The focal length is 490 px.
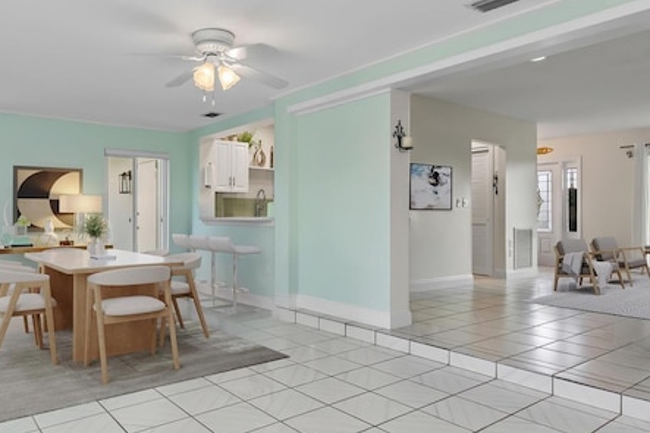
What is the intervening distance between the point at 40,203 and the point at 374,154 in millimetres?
4716

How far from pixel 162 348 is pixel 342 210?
7.30 ft

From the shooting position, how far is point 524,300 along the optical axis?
6.38 m

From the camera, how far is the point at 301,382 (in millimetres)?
3504

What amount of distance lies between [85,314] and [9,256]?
3117mm

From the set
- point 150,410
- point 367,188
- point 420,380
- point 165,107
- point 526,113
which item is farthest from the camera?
point 526,113

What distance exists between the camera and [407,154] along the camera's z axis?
4826mm

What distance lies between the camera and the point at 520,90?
6283 mm

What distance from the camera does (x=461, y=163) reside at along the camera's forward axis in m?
7.48

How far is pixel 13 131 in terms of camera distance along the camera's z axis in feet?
20.2

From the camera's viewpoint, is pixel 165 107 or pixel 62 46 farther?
pixel 165 107

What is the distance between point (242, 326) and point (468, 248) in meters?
3.99

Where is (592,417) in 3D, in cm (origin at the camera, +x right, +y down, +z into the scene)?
(157, 120, 310)

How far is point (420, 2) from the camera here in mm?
3334

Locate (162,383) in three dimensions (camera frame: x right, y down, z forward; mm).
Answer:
(-1160, 1187, 3368)

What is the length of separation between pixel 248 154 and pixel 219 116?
3.37 feet

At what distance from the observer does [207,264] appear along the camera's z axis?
23.9 ft

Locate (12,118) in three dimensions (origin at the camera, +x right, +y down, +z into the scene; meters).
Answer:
(-4.18, -1.31, 6.12)

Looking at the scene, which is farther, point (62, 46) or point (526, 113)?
point (526, 113)

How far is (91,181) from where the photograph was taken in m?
6.85

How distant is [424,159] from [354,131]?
2.25m

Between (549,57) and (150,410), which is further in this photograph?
(549,57)

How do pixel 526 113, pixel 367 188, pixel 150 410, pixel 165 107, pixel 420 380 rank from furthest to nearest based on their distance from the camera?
pixel 526 113, pixel 165 107, pixel 367 188, pixel 420 380, pixel 150 410
